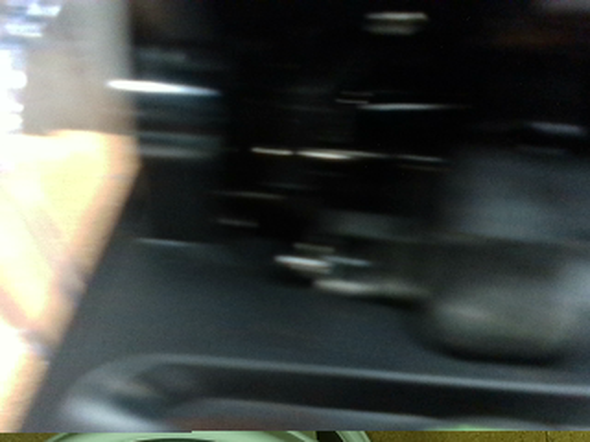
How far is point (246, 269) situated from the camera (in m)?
0.08

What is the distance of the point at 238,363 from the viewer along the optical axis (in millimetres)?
72

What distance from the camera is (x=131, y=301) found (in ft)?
0.25

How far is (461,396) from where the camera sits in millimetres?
73

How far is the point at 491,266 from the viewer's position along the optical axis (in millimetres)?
73

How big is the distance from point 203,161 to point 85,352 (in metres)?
0.03

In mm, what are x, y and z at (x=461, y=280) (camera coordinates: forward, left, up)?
(73, -20, -8)

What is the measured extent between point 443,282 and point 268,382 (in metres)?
0.03

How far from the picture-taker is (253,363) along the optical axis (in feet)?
0.24

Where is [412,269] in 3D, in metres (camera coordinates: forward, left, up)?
(0.076, -0.014, -0.007)

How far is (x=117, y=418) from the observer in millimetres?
69

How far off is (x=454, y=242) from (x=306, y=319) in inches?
0.87

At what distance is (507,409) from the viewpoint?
0.07m

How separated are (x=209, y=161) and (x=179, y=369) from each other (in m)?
0.03

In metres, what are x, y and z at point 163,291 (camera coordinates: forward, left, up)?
(0.078, 0.019, -0.010)

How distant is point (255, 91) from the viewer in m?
0.08

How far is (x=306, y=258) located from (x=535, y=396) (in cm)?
3.4

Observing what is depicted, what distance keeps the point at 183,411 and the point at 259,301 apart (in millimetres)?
18
